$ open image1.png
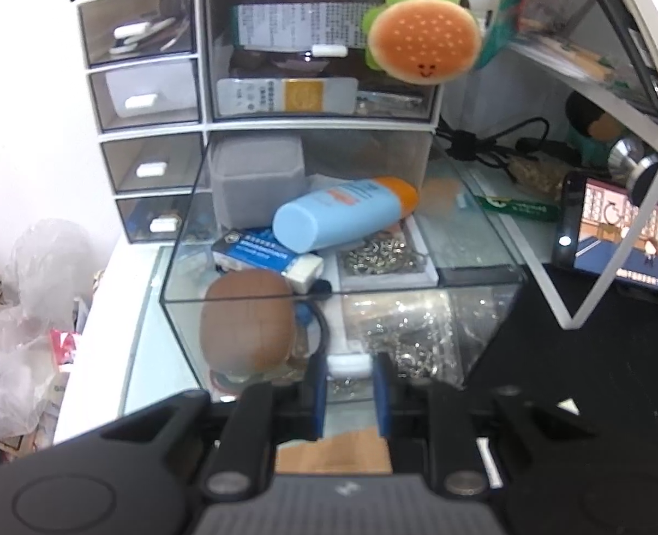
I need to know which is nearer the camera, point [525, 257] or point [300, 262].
Point [300, 262].
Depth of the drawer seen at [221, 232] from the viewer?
22.1 cm.
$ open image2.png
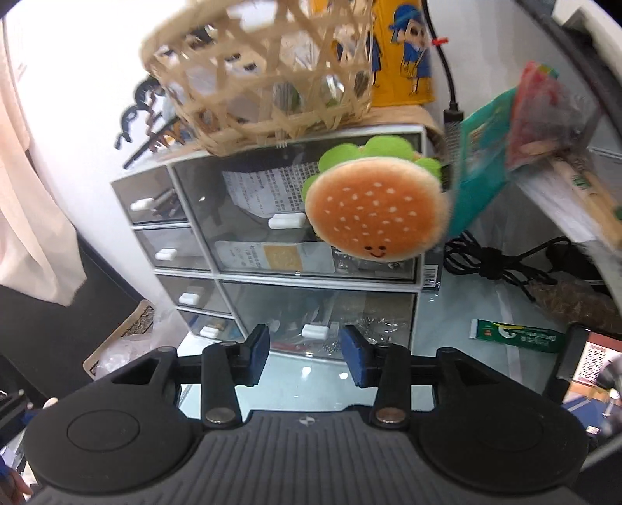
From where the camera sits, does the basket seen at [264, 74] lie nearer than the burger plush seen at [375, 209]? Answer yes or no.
Yes.
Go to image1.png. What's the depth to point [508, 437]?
7.1 cm.
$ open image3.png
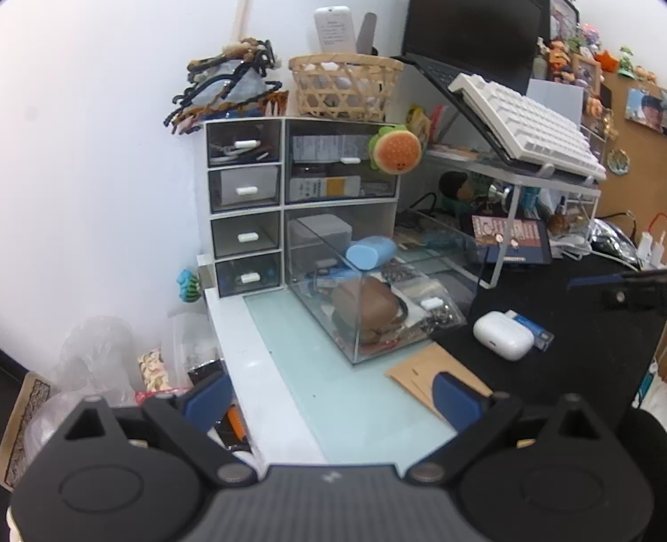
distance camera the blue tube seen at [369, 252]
30.6 cm.
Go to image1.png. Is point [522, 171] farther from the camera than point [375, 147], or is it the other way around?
Point [522, 171].
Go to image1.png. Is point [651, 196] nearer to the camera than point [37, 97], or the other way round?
Point [651, 196].
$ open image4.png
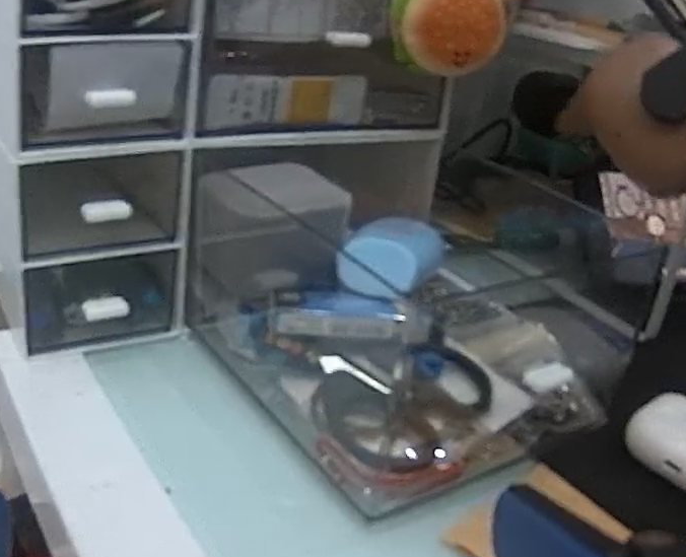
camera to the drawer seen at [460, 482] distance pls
26.8 cm.
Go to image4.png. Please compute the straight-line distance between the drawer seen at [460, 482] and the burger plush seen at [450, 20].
19.9 cm.
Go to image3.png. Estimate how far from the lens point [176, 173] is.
38.7 cm.
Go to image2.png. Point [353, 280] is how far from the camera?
17.2 cm.
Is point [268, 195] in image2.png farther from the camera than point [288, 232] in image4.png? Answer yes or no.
No.
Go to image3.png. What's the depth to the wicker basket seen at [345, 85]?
26.8 cm.
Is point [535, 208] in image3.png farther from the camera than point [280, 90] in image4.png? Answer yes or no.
Yes.
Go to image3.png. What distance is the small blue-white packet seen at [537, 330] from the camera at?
28.3 cm.
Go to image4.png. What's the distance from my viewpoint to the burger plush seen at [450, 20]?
32.4 cm.
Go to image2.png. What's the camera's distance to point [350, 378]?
21.9 cm.
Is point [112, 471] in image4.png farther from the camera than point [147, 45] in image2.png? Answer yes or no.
Yes.
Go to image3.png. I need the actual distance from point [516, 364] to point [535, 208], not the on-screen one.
47.4 cm.
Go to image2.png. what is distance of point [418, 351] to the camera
22.3 cm.
